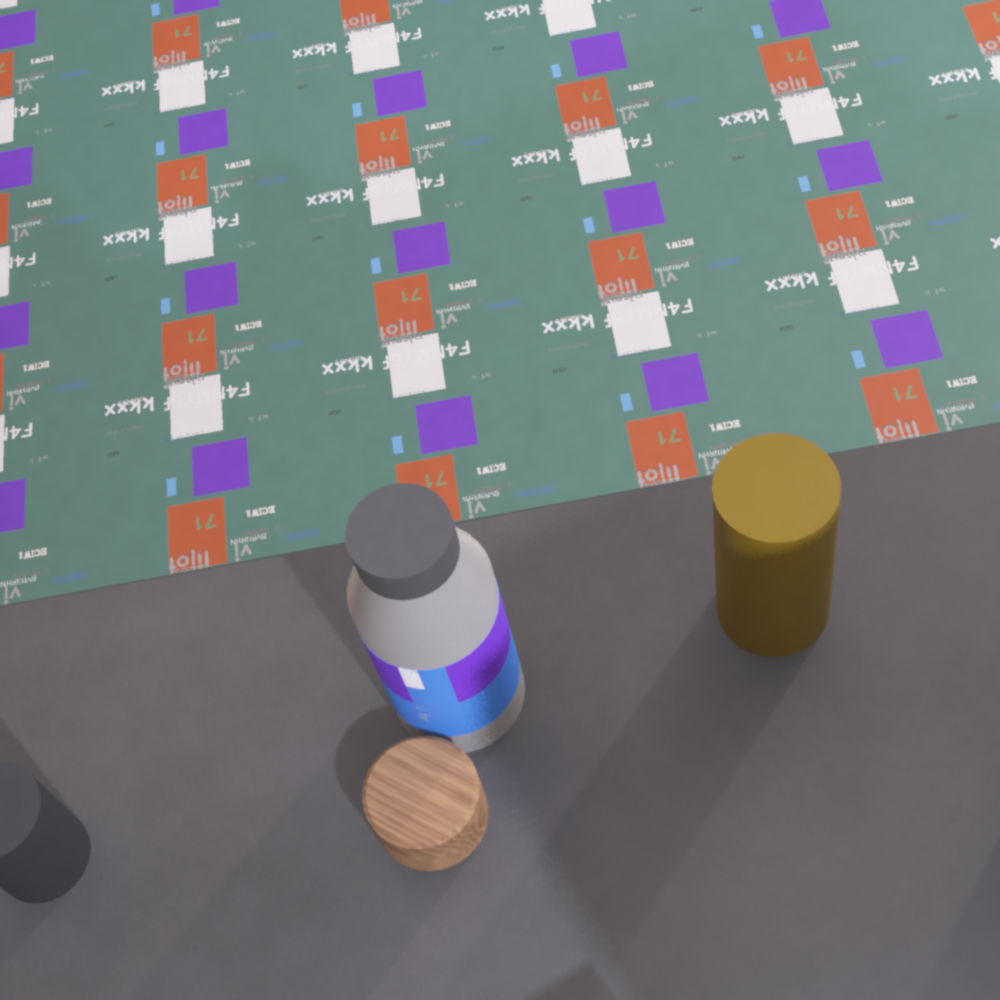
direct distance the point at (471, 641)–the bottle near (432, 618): 0.019m.
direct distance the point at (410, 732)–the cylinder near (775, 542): 0.141m.
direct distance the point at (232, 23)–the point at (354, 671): 1.498m.
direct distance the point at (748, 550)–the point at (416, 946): 0.158m.
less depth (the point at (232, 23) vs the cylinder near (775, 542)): The cylinder near (775, 542).
